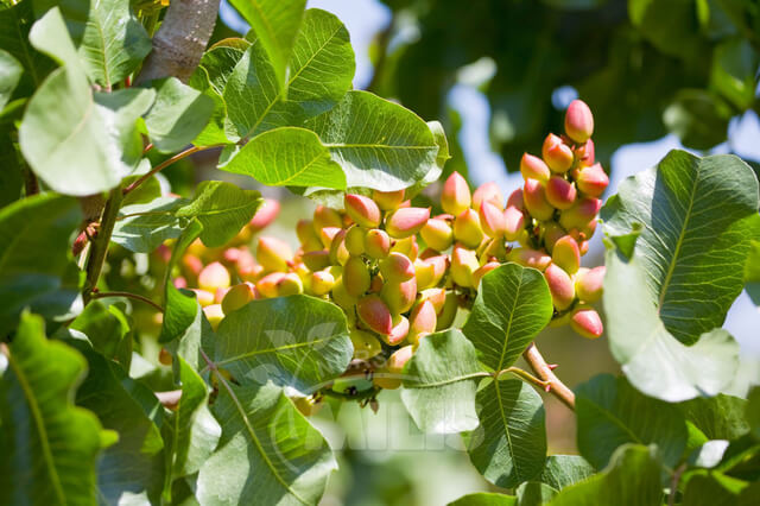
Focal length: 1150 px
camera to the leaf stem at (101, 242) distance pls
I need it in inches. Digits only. 19.1
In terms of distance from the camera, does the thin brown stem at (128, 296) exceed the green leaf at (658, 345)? Yes
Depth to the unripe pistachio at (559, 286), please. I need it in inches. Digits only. 20.2
